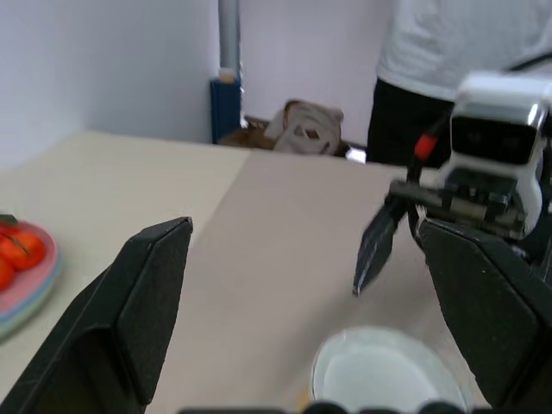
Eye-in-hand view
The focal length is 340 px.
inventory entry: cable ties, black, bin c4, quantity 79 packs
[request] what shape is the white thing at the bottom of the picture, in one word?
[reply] round
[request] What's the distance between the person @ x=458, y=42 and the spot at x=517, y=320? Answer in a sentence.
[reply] The real-world distance between the person @ x=458, y=42 and the spot at x=517, y=320 is approximately 94.0 cm.
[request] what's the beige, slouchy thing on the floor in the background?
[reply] looks like a bag or backpack
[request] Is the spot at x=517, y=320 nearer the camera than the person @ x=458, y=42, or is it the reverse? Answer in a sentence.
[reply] Comparing the spot at x=517, y=320 and the person @ x=458, y=42, the smaller distance from the camera belongs to the spot at x=517, y=320.
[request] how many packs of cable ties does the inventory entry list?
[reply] the entry lists 79 packs of cable ties.
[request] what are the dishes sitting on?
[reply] a light-coloured table
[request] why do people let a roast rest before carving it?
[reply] resting helps the meat hold on to its juices when it's cut.
